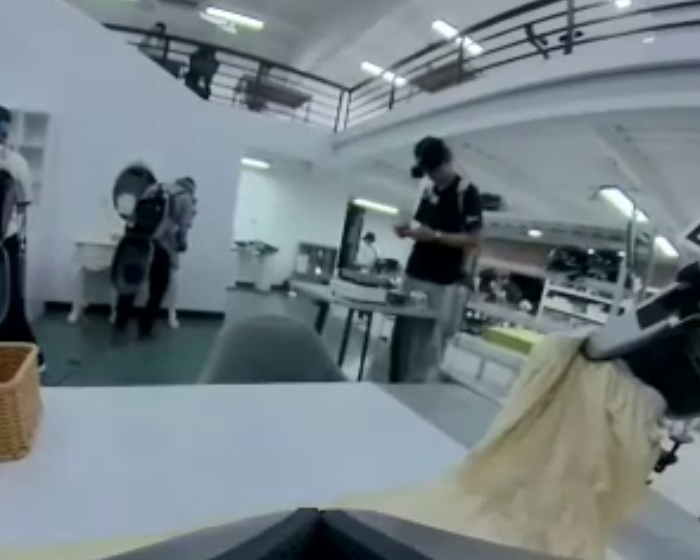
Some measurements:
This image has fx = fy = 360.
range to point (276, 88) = 524.8 cm
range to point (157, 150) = 324.9 cm
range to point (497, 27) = 367.4 cm
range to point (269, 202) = 633.2 cm
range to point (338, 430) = 50.1 cm
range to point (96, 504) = 24.5 cm
